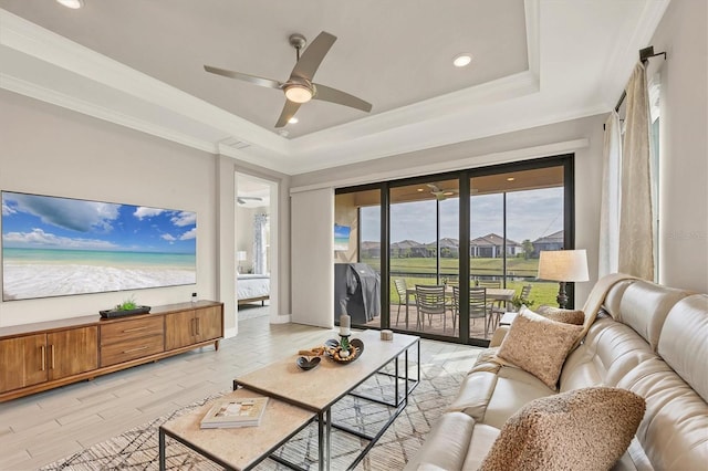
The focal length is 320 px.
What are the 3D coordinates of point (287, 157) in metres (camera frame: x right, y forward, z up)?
(-1.06, 5.01, 1.23)

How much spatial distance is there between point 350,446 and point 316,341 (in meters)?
2.40

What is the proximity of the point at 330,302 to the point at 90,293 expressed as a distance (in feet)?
9.99

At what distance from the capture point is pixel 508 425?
82 centimetres

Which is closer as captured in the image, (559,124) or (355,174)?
(559,124)

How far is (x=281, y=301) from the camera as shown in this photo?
5.52m

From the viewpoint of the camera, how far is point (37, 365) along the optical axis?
2.61m

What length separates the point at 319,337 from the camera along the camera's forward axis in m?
4.55

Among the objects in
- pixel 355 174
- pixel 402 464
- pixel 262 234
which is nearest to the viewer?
pixel 402 464

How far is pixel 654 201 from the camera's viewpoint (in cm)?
207

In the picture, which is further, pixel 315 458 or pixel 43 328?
pixel 43 328

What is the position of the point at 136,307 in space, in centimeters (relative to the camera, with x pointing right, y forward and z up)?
(-229, 335, -76)

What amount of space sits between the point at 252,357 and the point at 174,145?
9.39ft

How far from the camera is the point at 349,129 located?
428 cm

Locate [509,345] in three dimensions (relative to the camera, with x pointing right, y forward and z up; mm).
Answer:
(1052, 2150, -745)

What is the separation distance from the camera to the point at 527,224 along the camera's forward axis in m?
3.88

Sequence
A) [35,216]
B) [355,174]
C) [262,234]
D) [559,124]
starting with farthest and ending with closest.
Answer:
[262,234], [355,174], [559,124], [35,216]

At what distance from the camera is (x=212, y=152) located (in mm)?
4520

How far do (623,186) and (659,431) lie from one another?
1.97 meters

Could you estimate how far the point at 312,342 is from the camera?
432cm

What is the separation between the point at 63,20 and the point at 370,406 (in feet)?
12.3

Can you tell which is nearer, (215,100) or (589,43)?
(589,43)

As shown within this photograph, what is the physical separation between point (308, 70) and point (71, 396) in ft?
11.0
